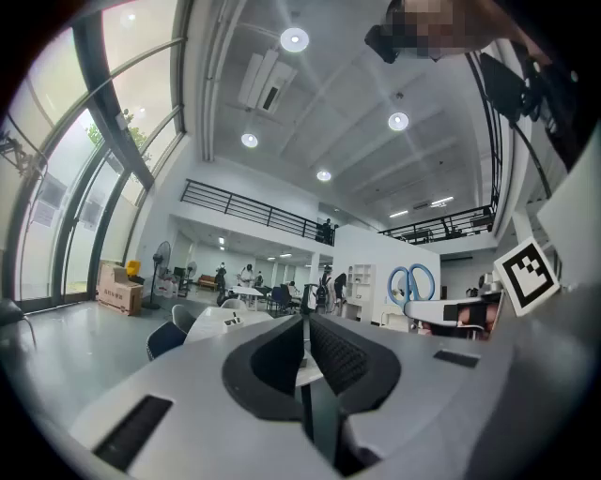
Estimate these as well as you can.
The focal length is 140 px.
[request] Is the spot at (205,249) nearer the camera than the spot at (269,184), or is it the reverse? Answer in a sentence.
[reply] The nearer one is the spot at (269,184).
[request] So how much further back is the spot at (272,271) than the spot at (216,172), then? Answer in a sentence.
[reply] The spot at (272,271) is 3.44 m farther back.
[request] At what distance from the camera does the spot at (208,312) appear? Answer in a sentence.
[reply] The spot at (208,312) sits about 1.03 m away.
